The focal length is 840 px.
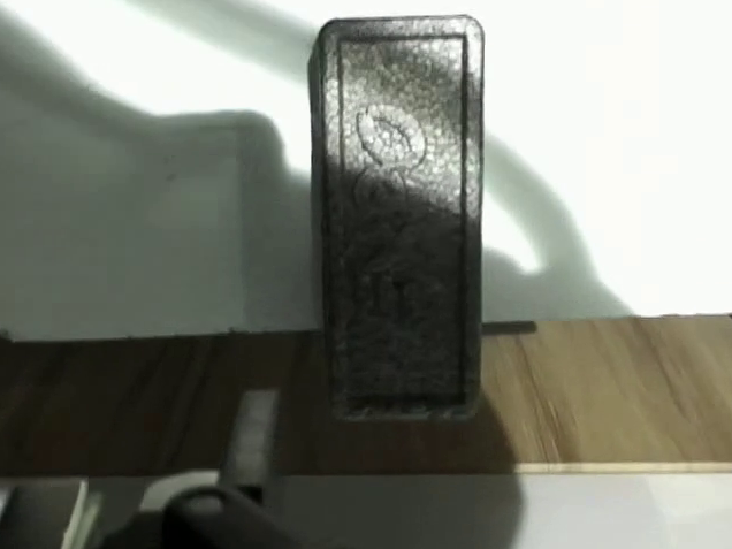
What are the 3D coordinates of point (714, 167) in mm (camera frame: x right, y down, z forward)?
(118, -36, 289)

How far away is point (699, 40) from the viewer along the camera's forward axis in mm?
282

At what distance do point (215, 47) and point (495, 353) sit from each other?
1.294ft

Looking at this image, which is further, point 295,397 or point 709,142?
point 295,397

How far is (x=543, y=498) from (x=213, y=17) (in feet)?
1.049

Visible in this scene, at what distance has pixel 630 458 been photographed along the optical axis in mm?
504

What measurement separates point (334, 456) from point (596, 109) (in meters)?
0.303

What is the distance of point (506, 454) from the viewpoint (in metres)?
0.513

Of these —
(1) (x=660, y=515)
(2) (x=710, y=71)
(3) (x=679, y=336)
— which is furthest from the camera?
(3) (x=679, y=336)

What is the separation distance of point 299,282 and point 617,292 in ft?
0.375

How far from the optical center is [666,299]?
0.298m

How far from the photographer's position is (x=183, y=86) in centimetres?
29.8

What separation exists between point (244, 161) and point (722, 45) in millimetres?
164

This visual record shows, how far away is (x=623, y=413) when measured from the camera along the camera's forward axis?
1.808 ft

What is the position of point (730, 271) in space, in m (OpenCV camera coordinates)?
(0.126, -0.001, 0.294)

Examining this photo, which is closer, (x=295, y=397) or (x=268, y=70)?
(x=268, y=70)

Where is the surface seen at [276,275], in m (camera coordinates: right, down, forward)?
(-0.033, 0.001, 0.311)

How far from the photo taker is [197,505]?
0.363 feet

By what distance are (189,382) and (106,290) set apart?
31.2 centimetres

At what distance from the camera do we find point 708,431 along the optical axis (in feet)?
1.728

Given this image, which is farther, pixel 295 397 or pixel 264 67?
pixel 295 397

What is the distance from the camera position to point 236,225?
30.8 cm

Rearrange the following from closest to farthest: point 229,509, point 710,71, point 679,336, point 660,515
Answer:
point 229,509
point 710,71
point 660,515
point 679,336
